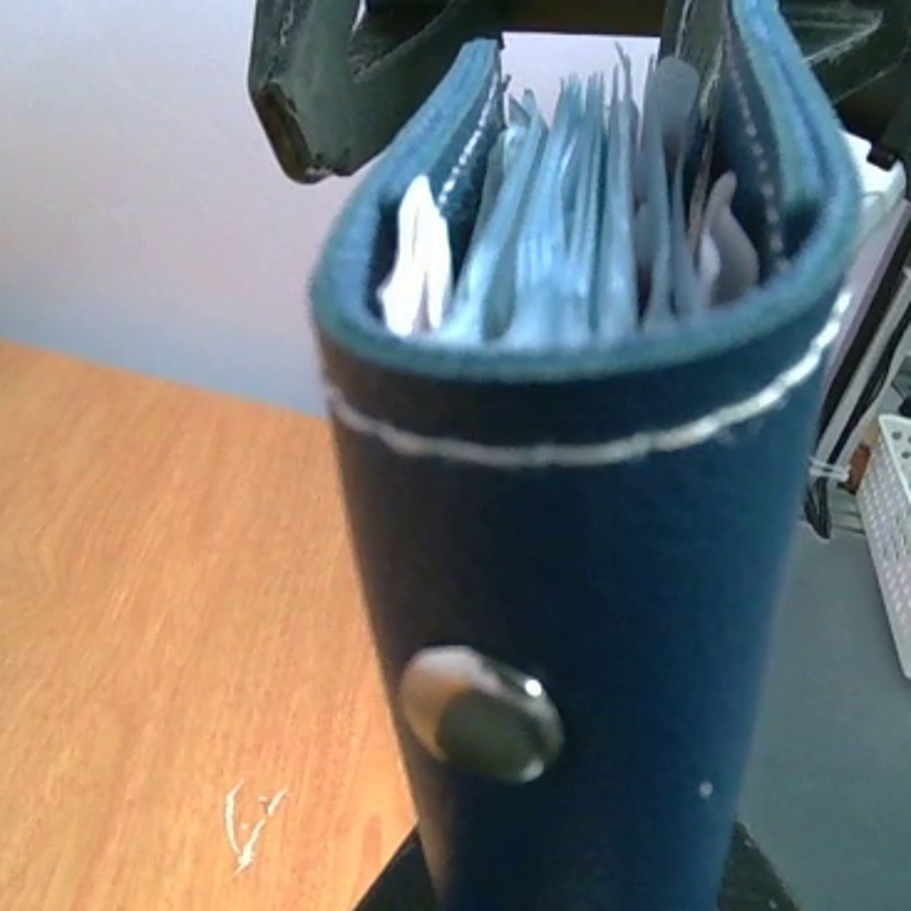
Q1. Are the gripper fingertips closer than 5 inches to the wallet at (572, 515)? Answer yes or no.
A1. yes

